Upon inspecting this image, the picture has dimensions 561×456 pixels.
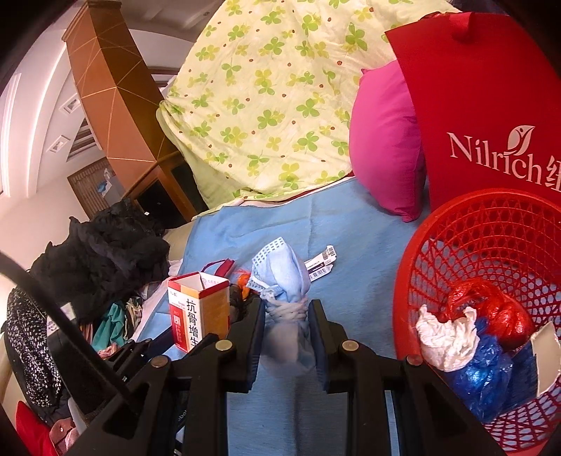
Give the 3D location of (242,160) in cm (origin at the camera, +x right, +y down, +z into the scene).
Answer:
(-19.4, -40.5, 93.3)

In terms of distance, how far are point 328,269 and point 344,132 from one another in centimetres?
71.4

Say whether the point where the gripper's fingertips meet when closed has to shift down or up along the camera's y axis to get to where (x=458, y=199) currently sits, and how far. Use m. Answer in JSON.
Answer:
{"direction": "up", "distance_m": 0.082}

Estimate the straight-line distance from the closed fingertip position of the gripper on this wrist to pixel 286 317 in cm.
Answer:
2.2

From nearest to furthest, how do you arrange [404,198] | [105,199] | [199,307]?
[199,307], [404,198], [105,199]

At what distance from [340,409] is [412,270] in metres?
0.172

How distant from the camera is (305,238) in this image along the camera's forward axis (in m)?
0.506

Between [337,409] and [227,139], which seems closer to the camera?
[337,409]

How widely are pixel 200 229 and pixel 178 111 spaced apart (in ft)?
2.500

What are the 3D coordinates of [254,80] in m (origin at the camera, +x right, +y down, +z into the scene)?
(-0.142, -0.801, 0.793)

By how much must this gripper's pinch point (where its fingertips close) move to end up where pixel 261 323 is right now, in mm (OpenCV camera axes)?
(-12, 2, -27)

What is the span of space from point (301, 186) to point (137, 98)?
3.679 ft

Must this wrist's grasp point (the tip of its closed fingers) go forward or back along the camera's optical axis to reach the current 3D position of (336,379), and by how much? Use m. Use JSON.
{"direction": "back", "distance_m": 0.065}

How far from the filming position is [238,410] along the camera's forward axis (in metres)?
0.229

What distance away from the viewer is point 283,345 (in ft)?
0.326

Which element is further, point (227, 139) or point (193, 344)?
point (227, 139)

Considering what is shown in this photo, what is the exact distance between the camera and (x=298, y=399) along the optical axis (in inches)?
8.42

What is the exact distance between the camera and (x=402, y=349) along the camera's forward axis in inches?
3.97

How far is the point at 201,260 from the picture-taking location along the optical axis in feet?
2.351

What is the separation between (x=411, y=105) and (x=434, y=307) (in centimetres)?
33.1

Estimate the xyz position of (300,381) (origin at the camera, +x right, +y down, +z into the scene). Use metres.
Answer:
(0.021, 0.172, 0.234)

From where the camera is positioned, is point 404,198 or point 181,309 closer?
point 181,309

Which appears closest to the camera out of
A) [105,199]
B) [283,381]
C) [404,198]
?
[283,381]

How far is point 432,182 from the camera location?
239mm

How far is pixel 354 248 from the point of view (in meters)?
0.388

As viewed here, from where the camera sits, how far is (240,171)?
36.43 inches

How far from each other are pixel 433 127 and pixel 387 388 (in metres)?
0.271
